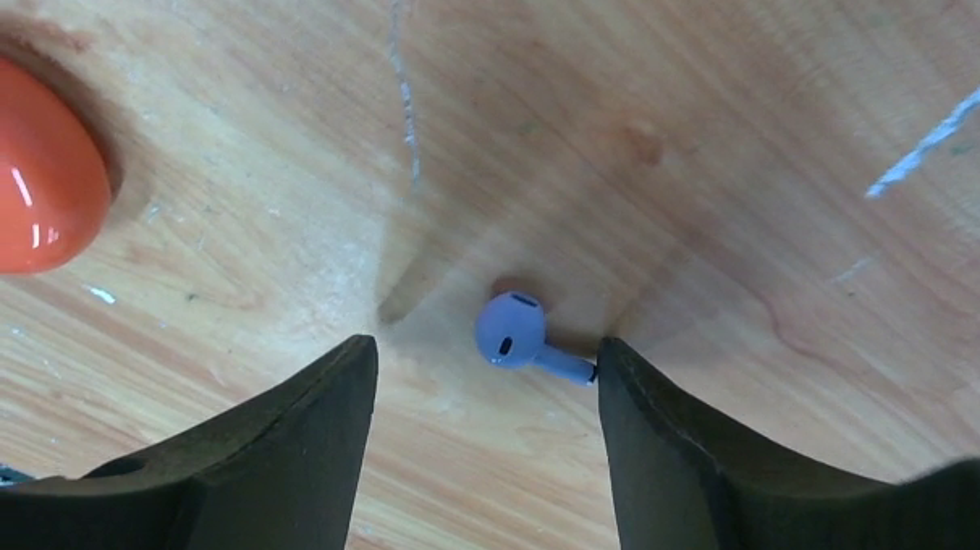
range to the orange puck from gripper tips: 9.2 centimeters
